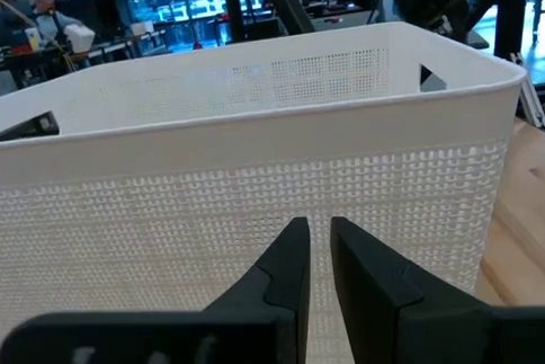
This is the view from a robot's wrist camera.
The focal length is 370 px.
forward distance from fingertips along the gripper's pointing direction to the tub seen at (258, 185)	0.07 m
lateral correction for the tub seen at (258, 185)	left
